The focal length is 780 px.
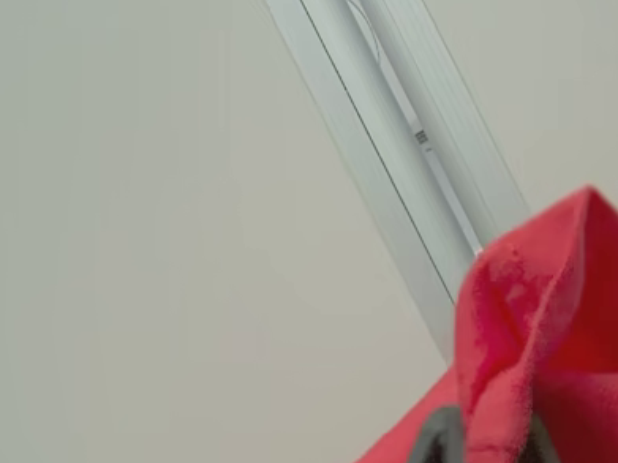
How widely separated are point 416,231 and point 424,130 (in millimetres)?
53

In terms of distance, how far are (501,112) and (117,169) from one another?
23.8cm

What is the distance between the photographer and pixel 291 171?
0.442 meters

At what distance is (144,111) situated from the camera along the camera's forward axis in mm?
490

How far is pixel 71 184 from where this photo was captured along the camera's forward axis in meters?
0.519

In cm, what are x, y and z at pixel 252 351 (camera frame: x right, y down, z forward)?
(-3.0, 6.8, 45.3)

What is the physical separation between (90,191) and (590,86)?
1.002ft

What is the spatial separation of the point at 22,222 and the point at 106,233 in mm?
67

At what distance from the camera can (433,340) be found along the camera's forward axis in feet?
1.311

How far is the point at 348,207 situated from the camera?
423 millimetres

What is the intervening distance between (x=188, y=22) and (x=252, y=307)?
0.164 meters

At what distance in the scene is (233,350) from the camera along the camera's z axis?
0.459m

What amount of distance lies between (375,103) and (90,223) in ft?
0.653

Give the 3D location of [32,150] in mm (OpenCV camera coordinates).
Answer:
(-167, -49, 534)

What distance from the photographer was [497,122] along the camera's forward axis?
385mm

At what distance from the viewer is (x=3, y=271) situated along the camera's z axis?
549mm

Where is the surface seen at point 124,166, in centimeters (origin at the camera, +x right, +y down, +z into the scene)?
(-10.6, -3.7, 49.9)

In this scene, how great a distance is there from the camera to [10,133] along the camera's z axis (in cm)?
54.3
